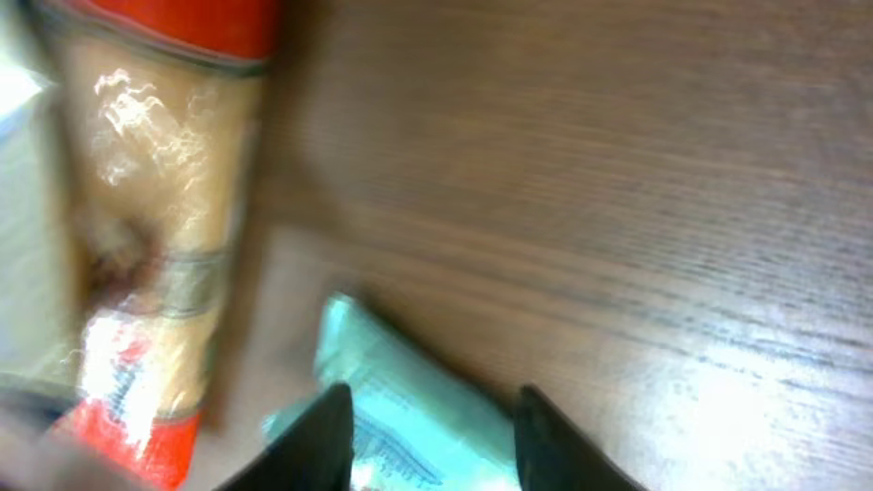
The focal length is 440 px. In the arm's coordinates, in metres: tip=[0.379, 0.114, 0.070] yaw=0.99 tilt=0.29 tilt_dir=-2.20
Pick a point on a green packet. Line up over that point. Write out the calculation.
Green packet: at (434, 443)
Spot straight below the gripper: (492, 258)
Offset right in the picture ≈ -0.015 m
Offset up in the picture ≈ -0.072 m
Picture right, in the arm's axes = (cos(yaw), sin(yaw)) = (cos(0.99), sin(0.99)) = (0.549, 0.836)
Picture up, in the arm's axes = (-sin(yaw), cos(yaw)) = (-0.836, 0.549)
Move = offset right · picture right + offset up · picture up = -0.015 · (0.549, 0.836) + (-0.072) · (-0.836, 0.549) = (0.052, -0.052) m
Target = tip + move = (0.379, 0.114) + (0.052, -0.052) = (0.431, 0.062) m
Length of the move = √(0.052² + (-0.052)²) = 0.074 m
Lined up before the move (within 0.02 m)? 0.074 ≥ 0.02, so no
